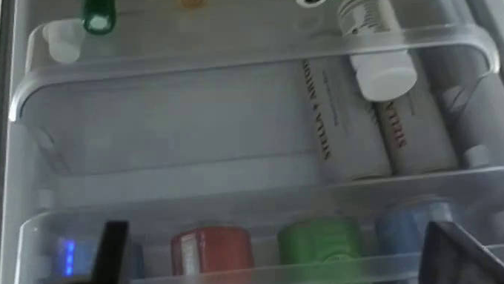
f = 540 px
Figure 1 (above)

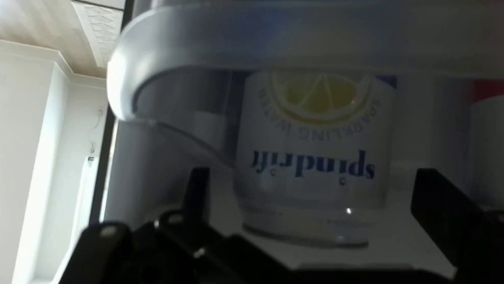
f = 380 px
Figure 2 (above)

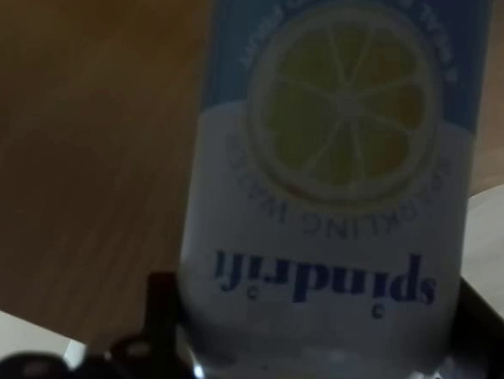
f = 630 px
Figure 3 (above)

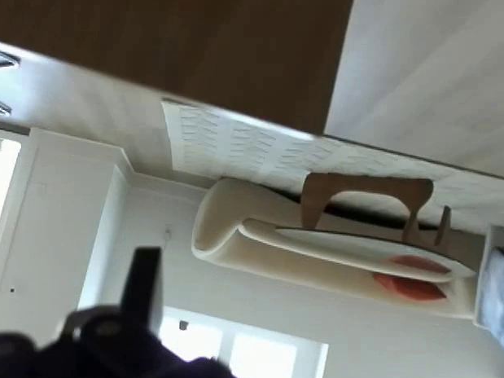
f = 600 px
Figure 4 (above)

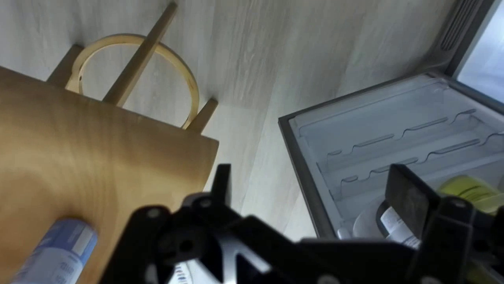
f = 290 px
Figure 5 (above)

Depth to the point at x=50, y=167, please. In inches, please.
13 inches
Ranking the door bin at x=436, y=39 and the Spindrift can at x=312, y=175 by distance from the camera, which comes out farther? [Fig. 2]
the Spindrift can
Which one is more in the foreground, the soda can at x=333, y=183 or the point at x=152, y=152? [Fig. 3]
the soda can at x=333, y=183
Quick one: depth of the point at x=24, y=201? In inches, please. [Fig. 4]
176 inches
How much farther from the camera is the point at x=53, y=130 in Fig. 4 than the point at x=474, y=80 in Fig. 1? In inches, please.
161 inches
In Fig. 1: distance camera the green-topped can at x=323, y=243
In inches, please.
17 inches
